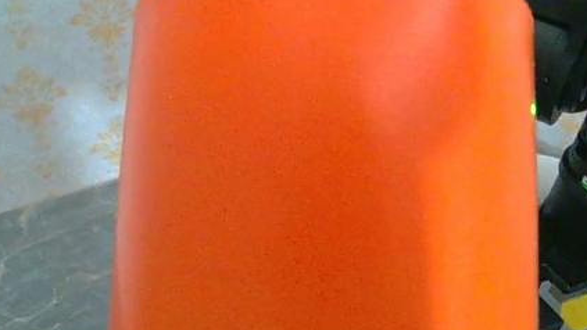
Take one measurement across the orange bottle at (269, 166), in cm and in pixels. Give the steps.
True span ≈ 4.6 cm
Opposite edges: (121, 166), (533, 166)
Apparent span = 533 - 121 = 412 px
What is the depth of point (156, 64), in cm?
5.8
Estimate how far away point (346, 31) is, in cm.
5.2
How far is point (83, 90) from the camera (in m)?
0.496
